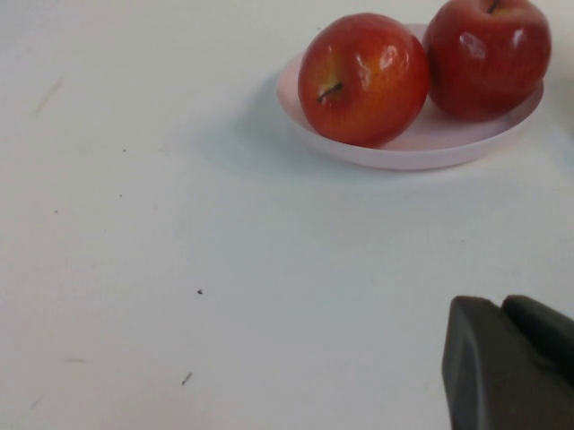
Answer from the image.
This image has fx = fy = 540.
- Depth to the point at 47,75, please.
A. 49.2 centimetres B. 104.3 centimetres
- A
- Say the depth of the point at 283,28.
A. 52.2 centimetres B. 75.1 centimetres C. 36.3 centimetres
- A
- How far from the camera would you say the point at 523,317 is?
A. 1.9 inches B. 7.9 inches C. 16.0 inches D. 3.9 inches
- D
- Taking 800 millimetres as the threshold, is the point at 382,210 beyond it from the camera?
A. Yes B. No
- B
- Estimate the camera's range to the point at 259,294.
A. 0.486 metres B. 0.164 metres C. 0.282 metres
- C
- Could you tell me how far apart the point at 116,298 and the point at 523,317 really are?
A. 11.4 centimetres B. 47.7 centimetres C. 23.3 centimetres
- C
